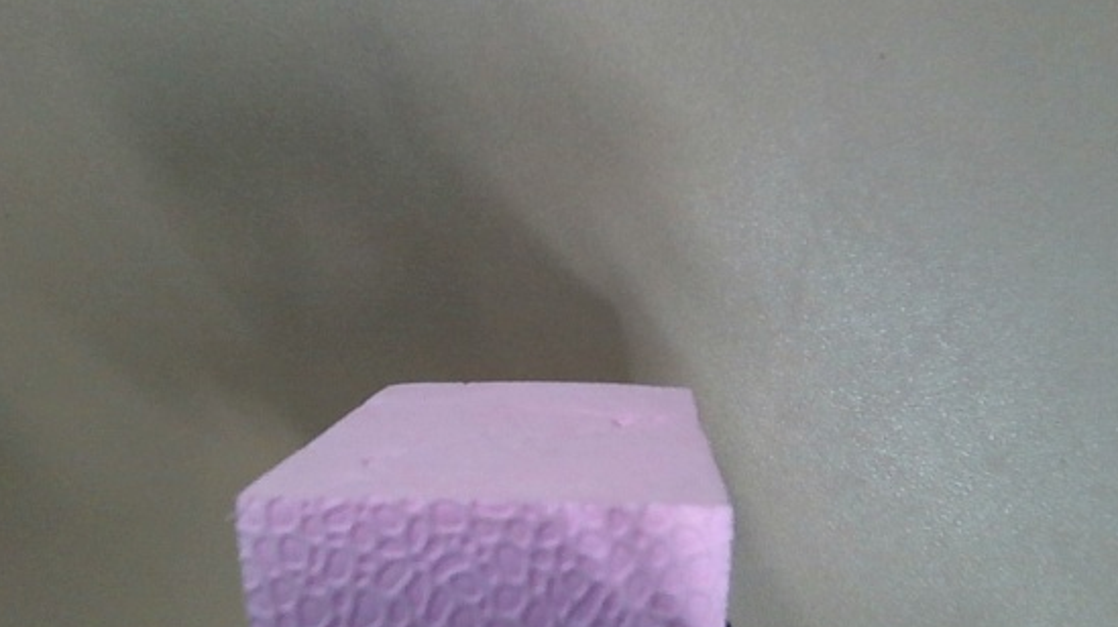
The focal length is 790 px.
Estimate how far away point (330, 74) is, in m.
0.200
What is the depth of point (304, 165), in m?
0.204
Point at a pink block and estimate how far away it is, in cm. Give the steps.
Pixel: (485, 566)
Opposite edges: (245, 582), (728, 582)
Size in pixels = 728 - 245 = 483 px
Real size: about 6.1 cm
Depth = focal length * real size / size in pixels = 790 * 6.1 / 483 = 10.0 cm
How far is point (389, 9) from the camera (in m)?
0.197
